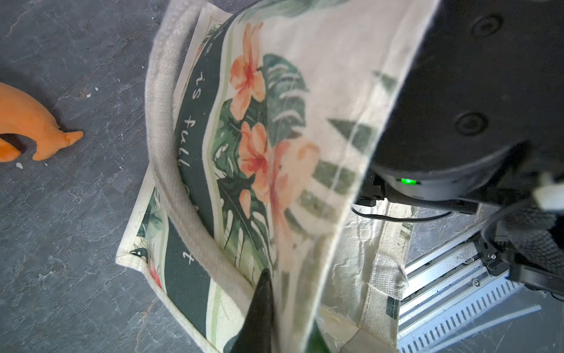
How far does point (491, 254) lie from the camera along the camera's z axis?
358 millimetres

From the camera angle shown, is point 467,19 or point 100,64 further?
point 100,64

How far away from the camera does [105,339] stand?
0.290 metres

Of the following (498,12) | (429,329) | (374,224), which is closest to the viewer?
(498,12)

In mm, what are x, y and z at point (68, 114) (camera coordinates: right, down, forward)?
(-315, -85, 291)

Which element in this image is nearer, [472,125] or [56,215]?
[472,125]

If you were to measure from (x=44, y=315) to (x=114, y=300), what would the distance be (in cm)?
9.1

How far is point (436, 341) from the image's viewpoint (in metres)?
0.346

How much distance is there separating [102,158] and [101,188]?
0.135ft

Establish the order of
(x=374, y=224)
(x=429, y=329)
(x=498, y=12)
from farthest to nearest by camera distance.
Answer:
(x=429, y=329) > (x=374, y=224) > (x=498, y=12)

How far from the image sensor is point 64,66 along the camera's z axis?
11.46 inches

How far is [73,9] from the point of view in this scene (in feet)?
0.964

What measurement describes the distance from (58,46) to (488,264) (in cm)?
76.8

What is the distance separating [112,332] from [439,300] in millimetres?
512

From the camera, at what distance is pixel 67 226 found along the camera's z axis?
0.288 m

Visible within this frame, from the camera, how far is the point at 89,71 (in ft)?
0.968

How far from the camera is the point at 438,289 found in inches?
13.79

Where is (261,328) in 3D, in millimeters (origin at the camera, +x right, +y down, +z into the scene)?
(-7, 44, 64)

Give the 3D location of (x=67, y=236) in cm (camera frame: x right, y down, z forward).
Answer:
(-30.8, 8.1, 28.8)

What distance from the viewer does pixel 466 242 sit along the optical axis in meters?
0.359

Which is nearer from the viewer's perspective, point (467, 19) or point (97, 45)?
point (467, 19)

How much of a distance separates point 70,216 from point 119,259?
90 mm

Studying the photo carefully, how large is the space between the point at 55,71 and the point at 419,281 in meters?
0.650
